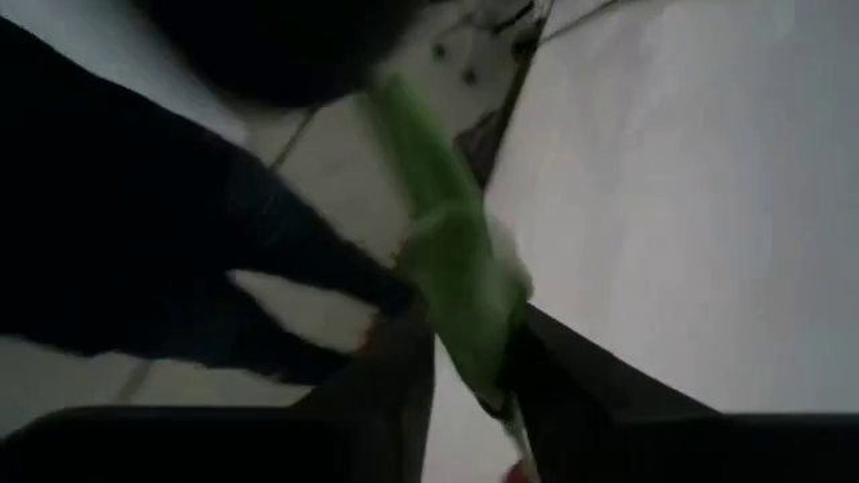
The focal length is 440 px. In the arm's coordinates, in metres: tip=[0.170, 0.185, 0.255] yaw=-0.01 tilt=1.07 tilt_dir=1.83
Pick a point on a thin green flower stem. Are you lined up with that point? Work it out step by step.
Thin green flower stem: at (450, 255)
Where the gripper would land if lowered vertically: (475, 317)
Error right in the picture ≈ 0.006 m (as if seen from straight overhead; perspective puts the point's pixel left of the landing spot)
Error up in the picture ≈ -0.003 m
Picture right, in the arm's axes = (cos(yaw), sin(yaw)) = (cos(-0.01), sin(-0.01)) = (1.000, -0.010)
Picture up, in the arm's axes = (-sin(yaw), cos(yaw)) = (0.010, 1.000)
Move = error right × picture right + error up × picture up = 0.006 × (1.000, -0.010) + (-0.003) × (0.010, 1.000) = (0.006, -0.003) m
Target = tip + move = (0.170, 0.185) + (0.006, -0.003) = (0.176, 0.182) m
Distance to move = √(0.006² + (-0.003)²) = 0.007 m
Lined up (within 0.02 m)? 0.007 < 0.02, so yes
